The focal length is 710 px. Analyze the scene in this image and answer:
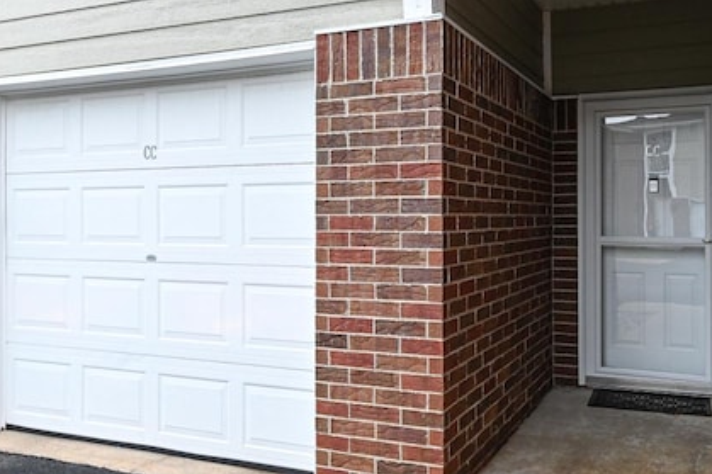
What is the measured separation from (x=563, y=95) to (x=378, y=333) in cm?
266

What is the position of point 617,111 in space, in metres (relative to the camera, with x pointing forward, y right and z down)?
(4.81, 1.81, -0.87)

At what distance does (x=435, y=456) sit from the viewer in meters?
2.94

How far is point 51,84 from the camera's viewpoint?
410cm

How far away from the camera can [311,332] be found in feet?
11.8

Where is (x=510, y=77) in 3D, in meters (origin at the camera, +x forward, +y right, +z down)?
(3.87, 0.86, -0.88)

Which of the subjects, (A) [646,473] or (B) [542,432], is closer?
(A) [646,473]

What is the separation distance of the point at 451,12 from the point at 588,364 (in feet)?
9.36

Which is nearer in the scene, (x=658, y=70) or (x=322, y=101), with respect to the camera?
(x=322, y=101)

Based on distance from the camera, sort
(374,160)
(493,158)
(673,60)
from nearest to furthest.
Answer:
(374,160)
(493,158)
(673,60)

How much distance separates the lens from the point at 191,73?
147 inches

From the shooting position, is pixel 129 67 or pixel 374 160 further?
pixel 129 67

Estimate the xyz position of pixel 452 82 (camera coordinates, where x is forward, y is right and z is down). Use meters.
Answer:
(3.00, 0.41, -0.66)

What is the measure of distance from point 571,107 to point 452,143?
7.25 ft

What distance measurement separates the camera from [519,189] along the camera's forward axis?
406 cm

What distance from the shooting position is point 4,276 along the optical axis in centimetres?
449

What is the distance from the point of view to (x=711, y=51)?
4398 mm

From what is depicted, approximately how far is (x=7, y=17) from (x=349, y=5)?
7.19 feet

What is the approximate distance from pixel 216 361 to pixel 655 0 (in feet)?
11.7

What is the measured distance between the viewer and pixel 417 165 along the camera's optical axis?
2932mm

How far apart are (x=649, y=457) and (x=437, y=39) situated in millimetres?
2312

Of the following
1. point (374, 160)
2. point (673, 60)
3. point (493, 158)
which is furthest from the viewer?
point (673, 60)

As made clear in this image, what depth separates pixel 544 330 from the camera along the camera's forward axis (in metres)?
4.74
